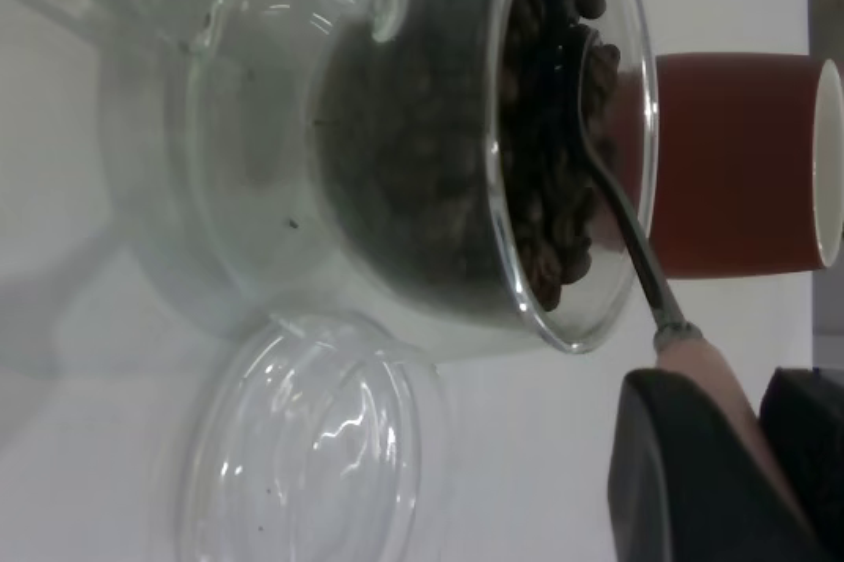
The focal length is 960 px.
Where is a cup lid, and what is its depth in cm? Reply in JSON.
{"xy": [314, 487], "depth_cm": 24.3}
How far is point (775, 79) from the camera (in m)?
0.351
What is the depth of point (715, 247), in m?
0.361
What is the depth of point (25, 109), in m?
0.178
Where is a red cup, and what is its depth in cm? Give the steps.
Position in the image: (751, 125)
Edges: (747, 54), (747, 274)
Span in pixels = 274 - 54 = 220 px
True span ≈ 8.3 cm
Depth = focal length · true span / span in pixels = 960 · 8.3 / 220 = 36.2 cm
